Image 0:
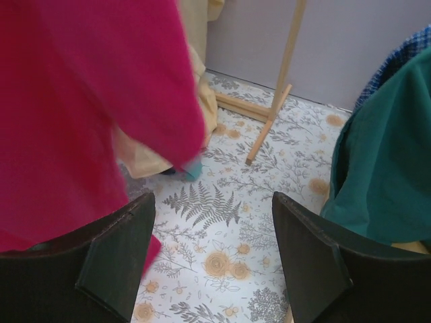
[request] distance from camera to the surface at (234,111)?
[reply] Roughly 0.667 m from the viewpoint.
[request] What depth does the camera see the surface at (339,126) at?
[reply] Maybe 0.647 m.
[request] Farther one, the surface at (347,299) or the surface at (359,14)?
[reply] The surface at (359,14) is further.
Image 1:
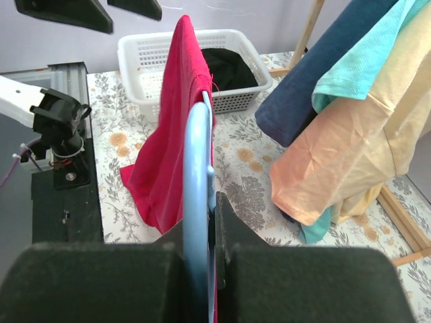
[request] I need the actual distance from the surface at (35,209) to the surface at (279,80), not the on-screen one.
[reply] Close to 0.721 m.
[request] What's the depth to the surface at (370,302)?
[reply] Roughly 0.030 m.
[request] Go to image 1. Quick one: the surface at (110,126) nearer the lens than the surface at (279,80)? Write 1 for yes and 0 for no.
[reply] 1
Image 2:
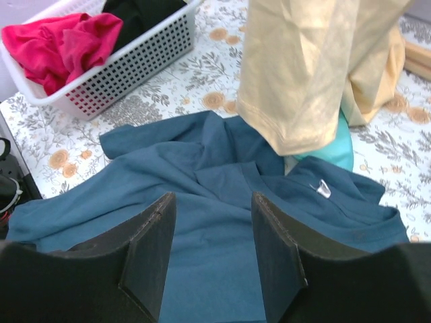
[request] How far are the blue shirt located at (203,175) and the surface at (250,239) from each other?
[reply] 0.104 m or so.
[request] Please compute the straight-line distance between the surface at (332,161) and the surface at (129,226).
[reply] 0.316 m
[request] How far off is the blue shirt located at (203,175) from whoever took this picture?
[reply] Around 0.353 m.
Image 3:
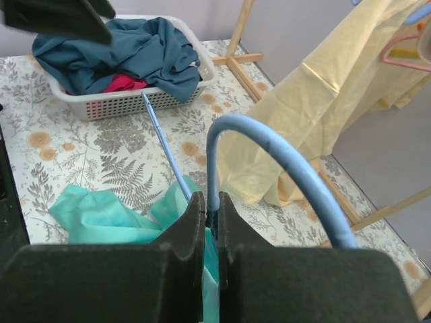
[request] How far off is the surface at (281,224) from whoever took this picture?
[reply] Close to 0.568 m.
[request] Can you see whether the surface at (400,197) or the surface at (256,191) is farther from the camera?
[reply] The surface at (400,197) lies farther out.
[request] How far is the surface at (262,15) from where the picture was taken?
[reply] Estimated at 0.830 m.
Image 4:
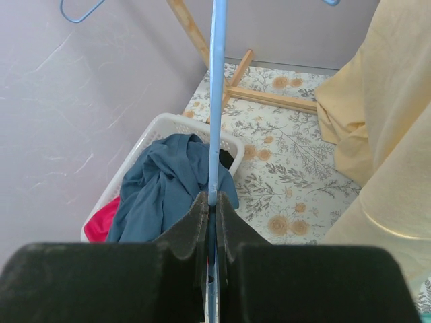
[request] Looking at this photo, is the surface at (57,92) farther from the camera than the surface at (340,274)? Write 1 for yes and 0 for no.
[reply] 1
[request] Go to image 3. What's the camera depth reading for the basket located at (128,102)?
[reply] Estimated at 0.553 m.
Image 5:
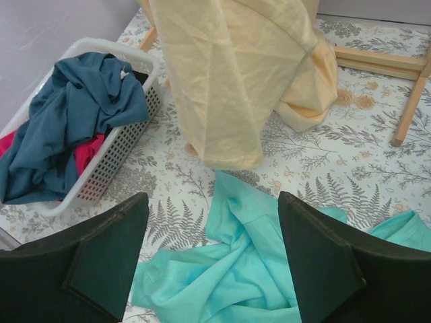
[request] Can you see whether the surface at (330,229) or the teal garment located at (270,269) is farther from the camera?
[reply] It would be the teal garment located at (270,269).
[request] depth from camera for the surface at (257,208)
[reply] 0.372 m, roughly.
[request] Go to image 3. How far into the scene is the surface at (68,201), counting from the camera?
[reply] Looks like 0.443 m.
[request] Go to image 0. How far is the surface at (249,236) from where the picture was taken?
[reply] 0.498 m, roughly.
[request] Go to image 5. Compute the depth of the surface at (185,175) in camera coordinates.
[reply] About 0.510 m from the camera.
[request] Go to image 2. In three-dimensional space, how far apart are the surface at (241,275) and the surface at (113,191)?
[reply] Around 0.198 m.
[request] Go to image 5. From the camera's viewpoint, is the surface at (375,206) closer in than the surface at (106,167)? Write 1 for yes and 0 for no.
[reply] 1
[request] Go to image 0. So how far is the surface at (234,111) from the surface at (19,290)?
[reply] Best guess: 0.641 m.
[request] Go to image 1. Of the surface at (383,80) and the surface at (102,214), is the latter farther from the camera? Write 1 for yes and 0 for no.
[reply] 1
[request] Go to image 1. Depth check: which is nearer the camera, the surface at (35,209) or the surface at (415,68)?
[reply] The surface at (415,68) is in front.
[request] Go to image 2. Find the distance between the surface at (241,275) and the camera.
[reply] Maybe 0.289 m.
